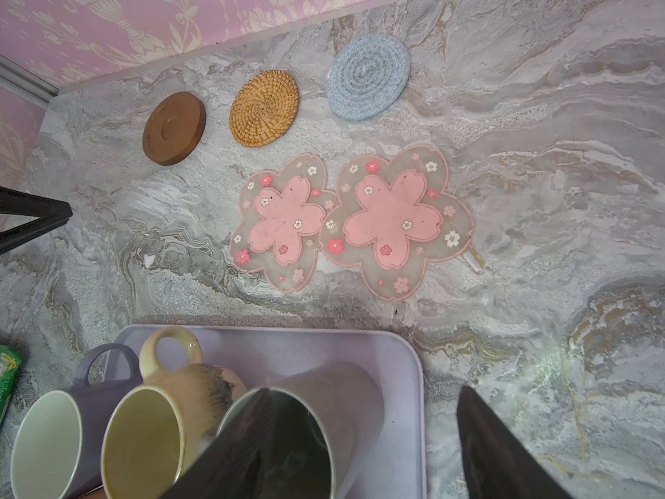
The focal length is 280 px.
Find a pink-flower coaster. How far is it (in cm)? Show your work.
Position in the image: (397, 224)
Edges: (337, 264), (448, 171)
Apparent size = √((448 - 337)² + (264 - 171)²) = 145 px
Actual size ≈ 14.4 cm
Depth = focal length · actual size / apparent size = 280 · 14.4 / 145 = 27.8 cm
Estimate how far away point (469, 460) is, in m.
0.083
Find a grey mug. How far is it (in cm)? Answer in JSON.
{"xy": [62, 428], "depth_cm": 27.1}
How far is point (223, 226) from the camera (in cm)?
35.7
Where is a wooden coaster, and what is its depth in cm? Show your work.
Position in the image: (176, 123)
Edges: (151, 159), (197, 98)
Apparent size = √((197 - 151)² + (159 - 98)²) = 76 px
Actual size ≈ 10.8 cm
Depth = focal length · actual size / apparent size = 280 · 10.8 / 76 = 39.8 cm
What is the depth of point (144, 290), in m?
0.372
